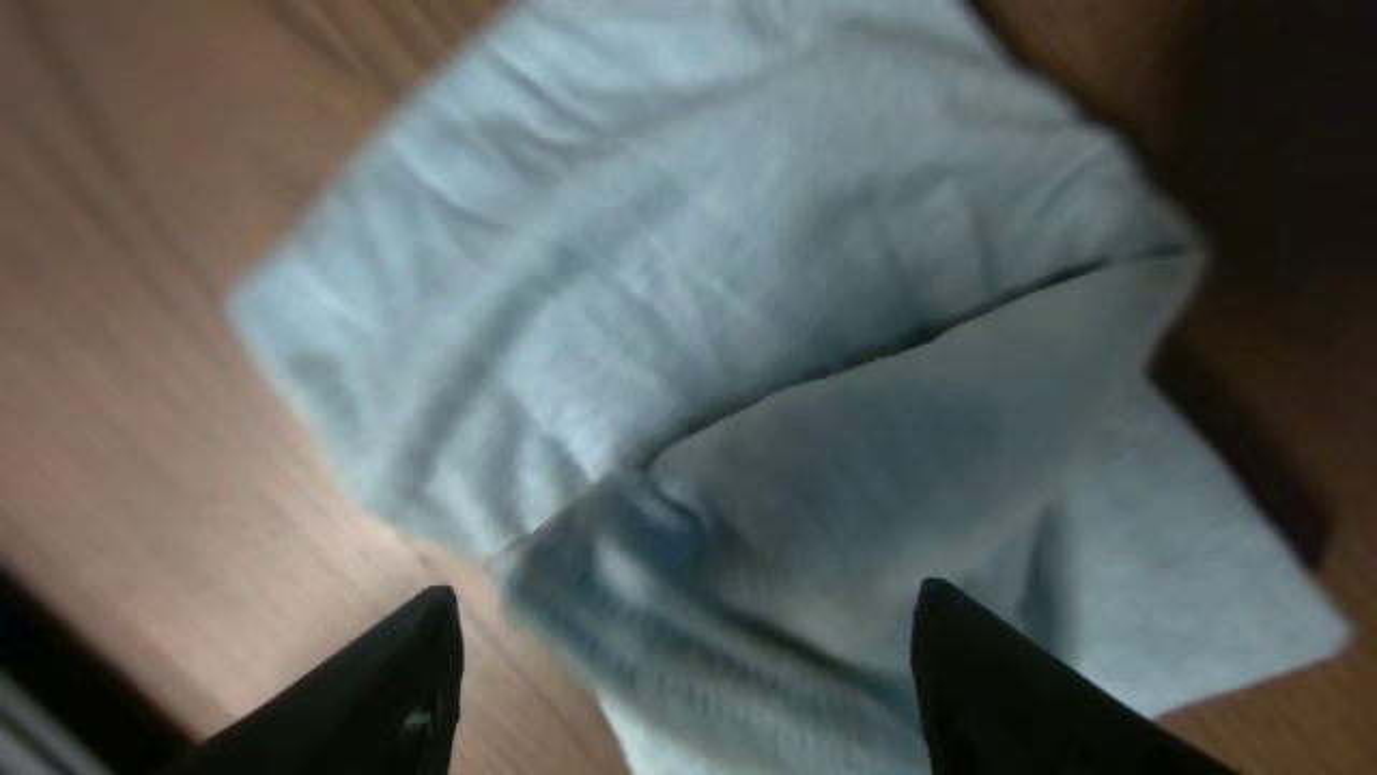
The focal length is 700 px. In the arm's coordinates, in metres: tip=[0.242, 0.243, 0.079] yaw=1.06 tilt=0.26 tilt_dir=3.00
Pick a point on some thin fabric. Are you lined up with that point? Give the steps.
Thin fabric: at (704, 319)
Going straight down, the gripper lands at: (714, 467)
Gap right in the image ≈ -0.003 m
Gap up in the image ≈ 0.036 m
Image right, in the arm's axes = (cos(yaw), sin(yaw)) = (cos(1.06), sin(1.06)) = (0.489, 0.872)
Image up, in the arm's axes = (-sin(yaw), cos(yaw)) = (-0.872, 0.489)
Move = gap right × image right + gap up × image up = -0.003 × (0.489, 0.872) + 0.036 × (-0.872, 0.489) = (-0.033, 0.015) m
Goal = tip + move = (0.242, 0.243) + (-0.033, 0.015) = (0.209, 0.258) m
Length of the move = √((-0.033)² + 0.015²) = 0.036 m
Lined up (within 0.02 m)? 0.036 ≥ 0.02, so no
